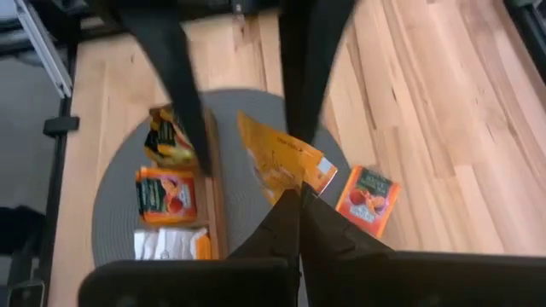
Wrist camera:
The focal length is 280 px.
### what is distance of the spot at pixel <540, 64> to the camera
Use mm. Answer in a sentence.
The spot at pixel <540, 64> lies at roughly 388mm from the camera.

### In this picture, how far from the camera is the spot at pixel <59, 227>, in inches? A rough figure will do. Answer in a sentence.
The distance from the camera to the spot at pixel <59, 227> is 16in.

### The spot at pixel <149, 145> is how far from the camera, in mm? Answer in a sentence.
From where the picture was taken, the spot at pixel <149, 145> is about 344mm away.

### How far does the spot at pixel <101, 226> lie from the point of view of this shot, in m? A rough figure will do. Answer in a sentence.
The camera is separated from the spot at pixel <101, 226> by 0.39m.

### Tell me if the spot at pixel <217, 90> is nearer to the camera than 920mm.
Yes.

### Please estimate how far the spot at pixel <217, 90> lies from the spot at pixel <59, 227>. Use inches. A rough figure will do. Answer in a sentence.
The Euclidean distance from the spot at pixel <217, 90> to the spot at pixel <59, 227> measures 12in.

